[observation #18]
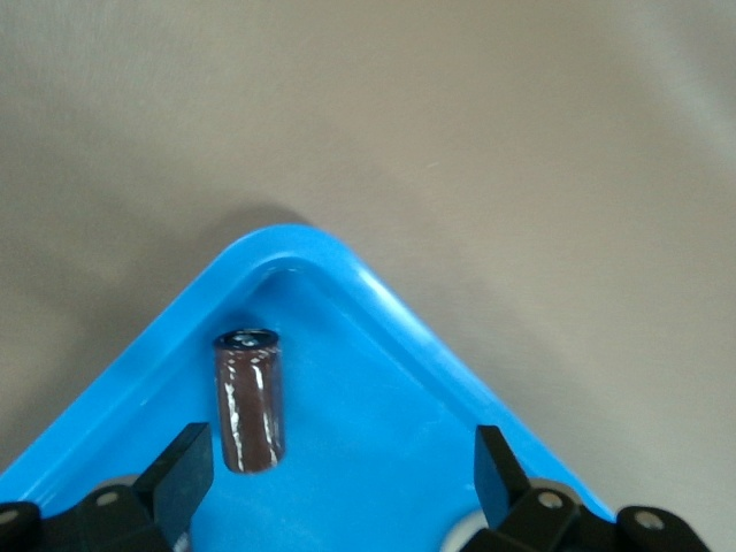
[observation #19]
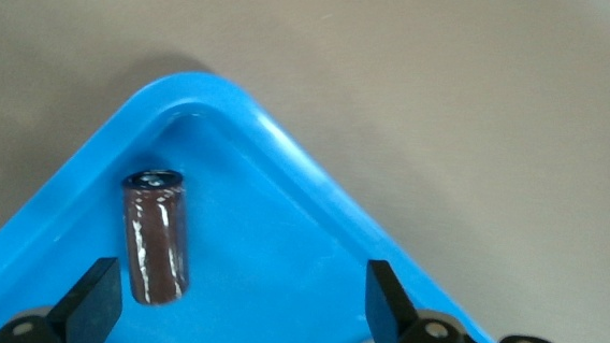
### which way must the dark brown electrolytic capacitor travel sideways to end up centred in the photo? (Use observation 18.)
right

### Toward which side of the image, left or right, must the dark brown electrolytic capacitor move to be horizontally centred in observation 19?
right

